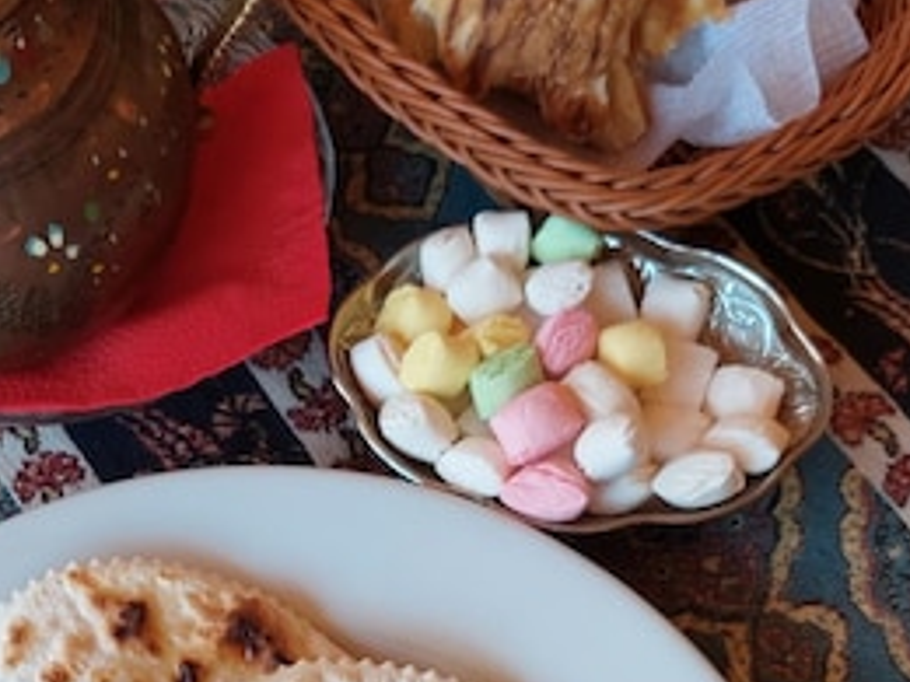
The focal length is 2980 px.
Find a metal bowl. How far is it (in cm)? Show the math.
Location: (726, 330)
Endpoints: (330, 365), (824, 368)
Size in pixels = sqrt((824 - 330)^2 + (368 - 365)^2) = 494 px
True size: about 12.6 cm
Depth = focal length * true size / size in pixels = 2980 * 12.6 / 494 = 76.0 cm
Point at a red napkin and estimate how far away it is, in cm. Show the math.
Location: (201, 271)
Endpoints: (43, 417), (316, 141)
Size in pixels = sqrt((316 - 43)^2 + (417 - 141)^2) = 388 px
True size: about 10.3 cm
Depth = focal length * true size / size in pixels = 2980 * 10.3 / 388 = 79.1 cm
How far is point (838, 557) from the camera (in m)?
0.777
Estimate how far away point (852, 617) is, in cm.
76.9
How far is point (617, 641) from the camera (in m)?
0.717
